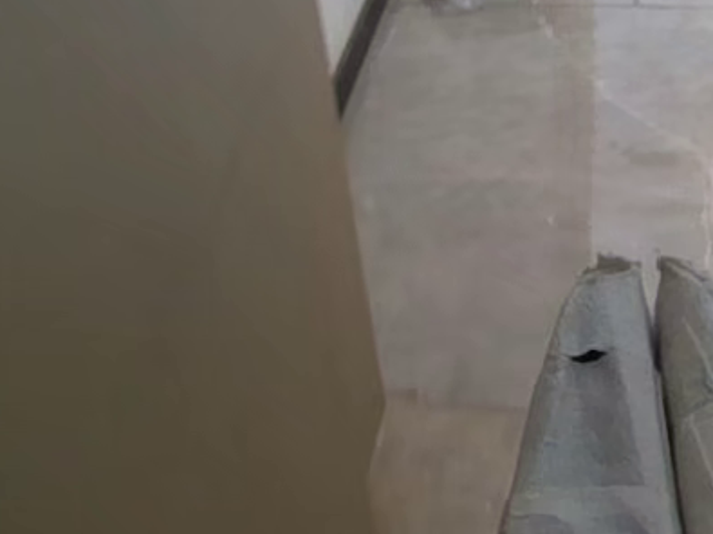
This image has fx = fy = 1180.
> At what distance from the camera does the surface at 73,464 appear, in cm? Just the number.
38.7
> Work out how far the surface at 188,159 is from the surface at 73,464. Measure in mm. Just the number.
142
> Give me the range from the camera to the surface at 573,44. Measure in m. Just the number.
1.579
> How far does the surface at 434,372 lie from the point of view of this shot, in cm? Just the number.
110.2
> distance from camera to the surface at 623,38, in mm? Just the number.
1574
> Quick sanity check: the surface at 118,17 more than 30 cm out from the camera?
yes
